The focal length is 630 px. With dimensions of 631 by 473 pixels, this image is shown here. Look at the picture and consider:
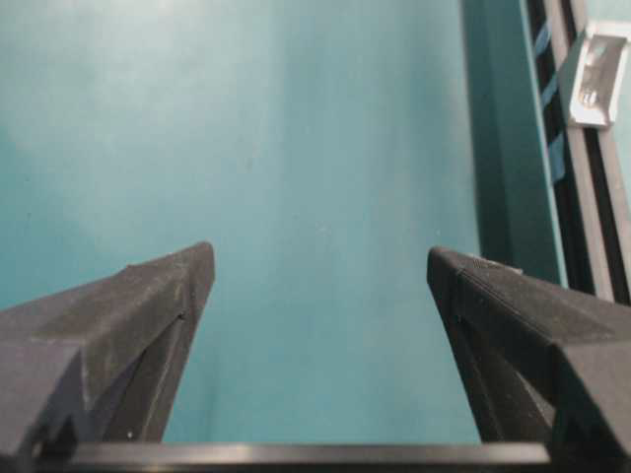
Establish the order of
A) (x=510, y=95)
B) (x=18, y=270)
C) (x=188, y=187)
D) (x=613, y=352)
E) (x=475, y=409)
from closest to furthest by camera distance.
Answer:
(x=613, y=352)
(x=475, y=409)
(x=18, y=270)
(x=188, y=187)
(x=510, y=95)

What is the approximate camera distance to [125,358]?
0.107m

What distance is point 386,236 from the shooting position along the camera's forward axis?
26.8 centimetres

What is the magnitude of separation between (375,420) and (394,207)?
9.2 cm

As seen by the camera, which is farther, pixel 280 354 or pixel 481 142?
pixel 481 142

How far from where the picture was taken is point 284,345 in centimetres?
24.4

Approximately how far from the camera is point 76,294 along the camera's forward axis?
0.117 m

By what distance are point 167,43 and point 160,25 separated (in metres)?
0.013

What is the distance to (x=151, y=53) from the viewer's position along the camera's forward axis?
304 millimetres

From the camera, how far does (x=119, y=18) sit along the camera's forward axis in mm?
313

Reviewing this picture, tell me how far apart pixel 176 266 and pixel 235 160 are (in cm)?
14.8

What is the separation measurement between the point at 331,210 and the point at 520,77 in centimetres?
12.3

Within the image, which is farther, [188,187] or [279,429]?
[188,187]

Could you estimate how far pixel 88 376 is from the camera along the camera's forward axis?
0.093 m

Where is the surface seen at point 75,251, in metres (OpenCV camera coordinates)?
(-0.094, 0.008, 0.256)

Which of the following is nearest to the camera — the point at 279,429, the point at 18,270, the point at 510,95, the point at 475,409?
the point at 475,409

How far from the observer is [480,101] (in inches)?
11.95

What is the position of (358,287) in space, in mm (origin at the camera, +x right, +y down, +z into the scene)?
(22, 23, 257)

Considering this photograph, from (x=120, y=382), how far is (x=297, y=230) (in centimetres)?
14.4

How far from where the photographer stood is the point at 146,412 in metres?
0.126

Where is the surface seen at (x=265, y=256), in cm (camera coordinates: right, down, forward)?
(-1.6, 1.0, 26.1)

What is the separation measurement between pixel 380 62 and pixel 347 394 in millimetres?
164
